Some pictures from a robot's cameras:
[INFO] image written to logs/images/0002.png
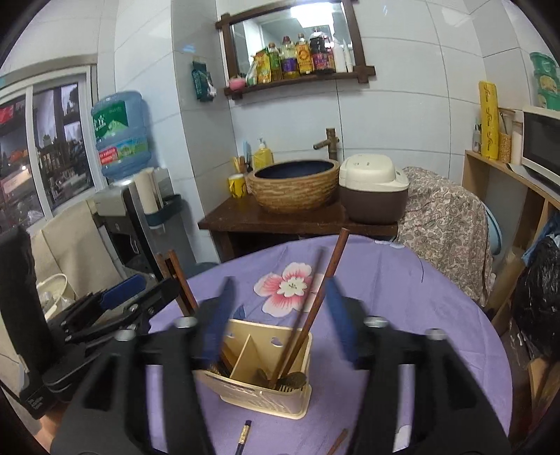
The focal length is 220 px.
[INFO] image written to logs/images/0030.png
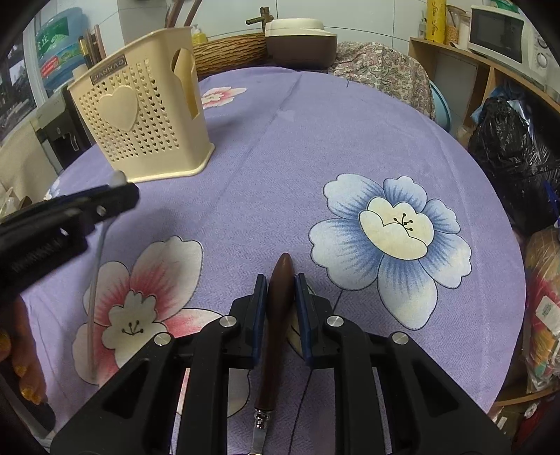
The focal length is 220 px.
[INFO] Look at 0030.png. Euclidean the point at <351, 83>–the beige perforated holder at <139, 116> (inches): 17.0
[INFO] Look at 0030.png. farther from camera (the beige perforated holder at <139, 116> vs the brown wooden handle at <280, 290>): beige perforated holder
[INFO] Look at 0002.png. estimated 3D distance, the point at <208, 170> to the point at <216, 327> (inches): 38.4
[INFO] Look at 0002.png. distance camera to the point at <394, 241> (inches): 25.3
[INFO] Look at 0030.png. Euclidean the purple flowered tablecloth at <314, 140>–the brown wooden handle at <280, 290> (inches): 7.2
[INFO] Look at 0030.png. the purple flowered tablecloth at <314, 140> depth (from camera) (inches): 9.2
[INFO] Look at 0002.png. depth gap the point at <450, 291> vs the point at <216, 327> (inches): 10.2
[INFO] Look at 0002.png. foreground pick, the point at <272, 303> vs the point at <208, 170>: point at <272, 303>
